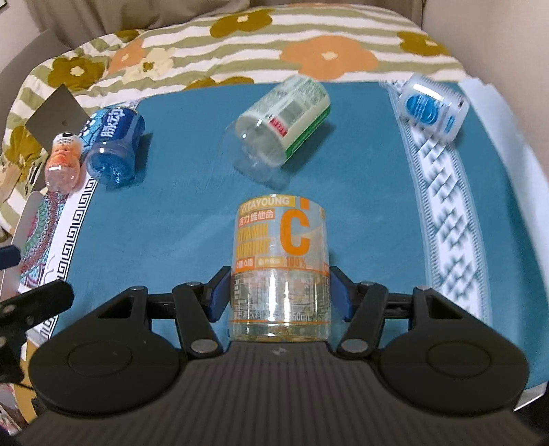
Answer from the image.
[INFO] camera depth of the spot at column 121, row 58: 86 cm
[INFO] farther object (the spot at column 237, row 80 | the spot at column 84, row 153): the spot at column 237, row 80
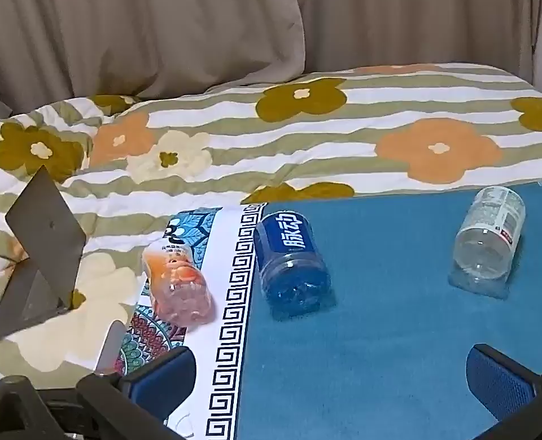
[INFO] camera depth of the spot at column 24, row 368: 63 cm
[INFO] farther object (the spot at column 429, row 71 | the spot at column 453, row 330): the spot at column 429, row 71
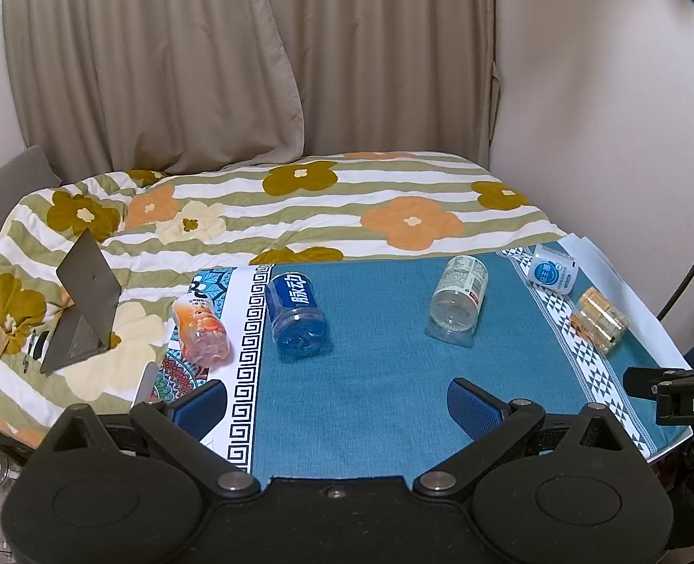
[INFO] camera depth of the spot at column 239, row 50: 104 cm
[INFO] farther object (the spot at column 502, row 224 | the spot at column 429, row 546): the spot at column 502, row 224
